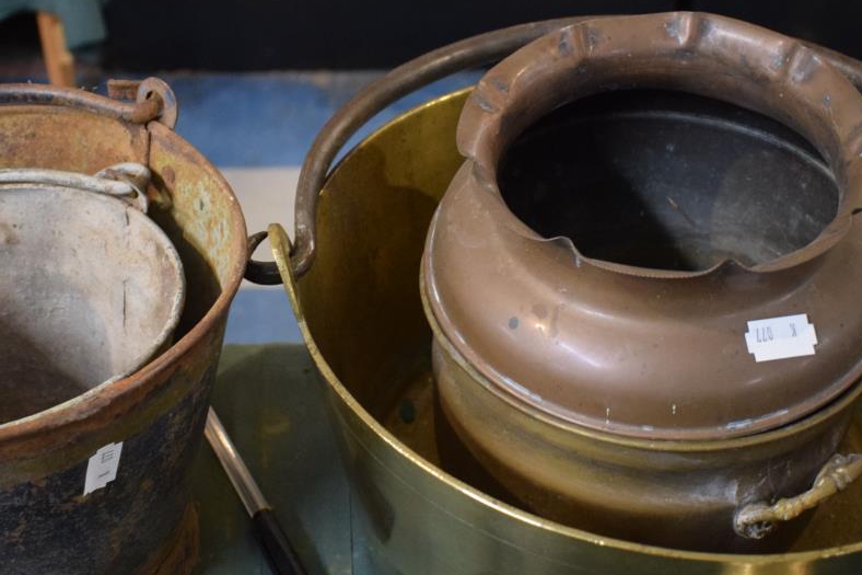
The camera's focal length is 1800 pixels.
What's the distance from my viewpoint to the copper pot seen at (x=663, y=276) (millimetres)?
757mm or so.
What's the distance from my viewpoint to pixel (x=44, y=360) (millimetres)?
974mm or so.
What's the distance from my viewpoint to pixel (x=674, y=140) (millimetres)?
929mm or so.
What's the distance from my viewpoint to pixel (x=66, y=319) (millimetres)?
955mm or so.
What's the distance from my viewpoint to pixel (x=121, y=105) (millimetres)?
902mm or so.
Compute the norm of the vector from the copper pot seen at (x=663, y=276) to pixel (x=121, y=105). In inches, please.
11.8in or so.
